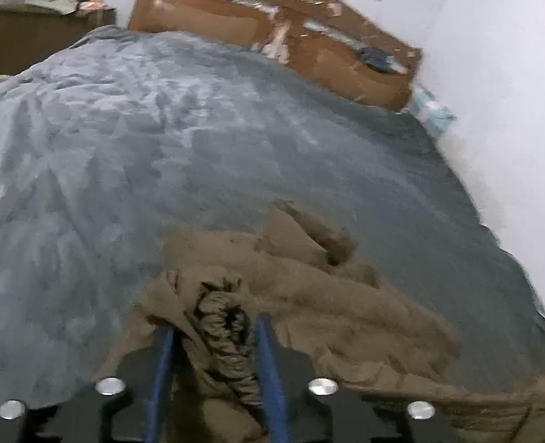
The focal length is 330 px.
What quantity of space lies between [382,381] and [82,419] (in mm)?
293

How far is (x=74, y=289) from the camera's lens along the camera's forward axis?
30.5 centimetres

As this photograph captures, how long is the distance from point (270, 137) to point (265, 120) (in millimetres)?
131

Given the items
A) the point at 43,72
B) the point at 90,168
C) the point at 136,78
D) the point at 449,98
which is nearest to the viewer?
the point at 90,168

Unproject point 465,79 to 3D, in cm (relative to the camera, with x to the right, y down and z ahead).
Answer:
(110.8, -79.0, 148.4)

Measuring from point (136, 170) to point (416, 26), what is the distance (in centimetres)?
211.3

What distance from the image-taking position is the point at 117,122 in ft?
2.017

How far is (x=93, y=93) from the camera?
686 mm

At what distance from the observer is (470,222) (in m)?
1.155

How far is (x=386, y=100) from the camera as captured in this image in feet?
6.104

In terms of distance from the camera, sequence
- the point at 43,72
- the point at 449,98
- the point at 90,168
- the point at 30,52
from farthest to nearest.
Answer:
the point at 449,98
the point at 30,52
the point at 43,72
the point at 90,168

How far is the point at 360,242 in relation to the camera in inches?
27.07

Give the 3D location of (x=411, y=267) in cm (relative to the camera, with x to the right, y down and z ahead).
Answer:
(32.0, 9.7, 70.1)

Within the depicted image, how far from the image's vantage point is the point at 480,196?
4.358 feet

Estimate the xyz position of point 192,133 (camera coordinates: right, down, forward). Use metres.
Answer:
(-0.181, -0.206, 0.733)

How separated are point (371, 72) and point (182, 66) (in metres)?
1.213

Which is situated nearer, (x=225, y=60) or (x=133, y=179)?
(x=133, y=179)

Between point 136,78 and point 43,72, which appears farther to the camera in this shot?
point 136,78

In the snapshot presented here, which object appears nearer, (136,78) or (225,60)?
(136,78)

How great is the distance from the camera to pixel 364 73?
181.8 cm

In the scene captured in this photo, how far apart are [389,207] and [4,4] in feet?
6.958

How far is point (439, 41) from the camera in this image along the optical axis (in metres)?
1.698

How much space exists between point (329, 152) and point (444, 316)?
0.616 meters
